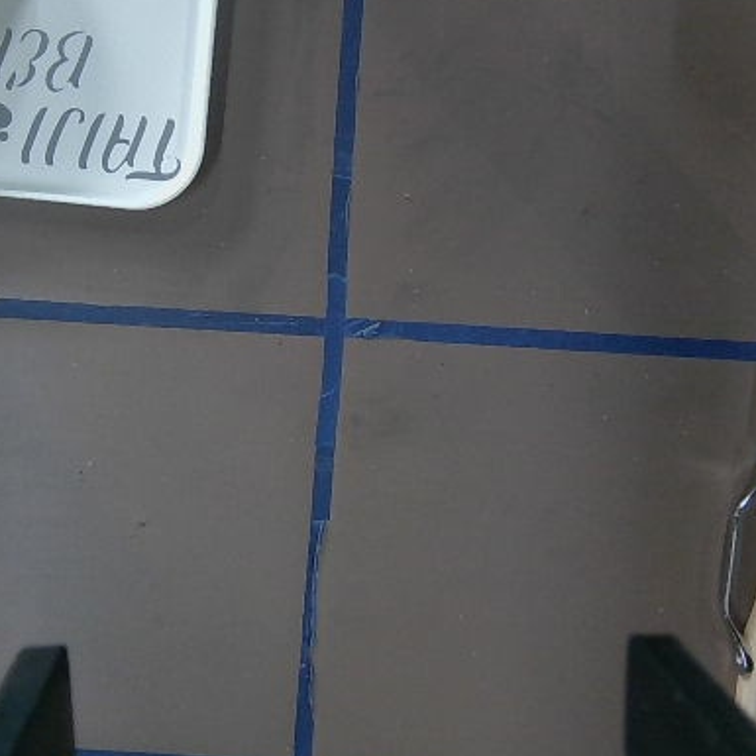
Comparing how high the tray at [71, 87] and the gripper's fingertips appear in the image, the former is higher.
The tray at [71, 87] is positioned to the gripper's left.
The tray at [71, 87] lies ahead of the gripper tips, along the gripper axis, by 12.4 inches.
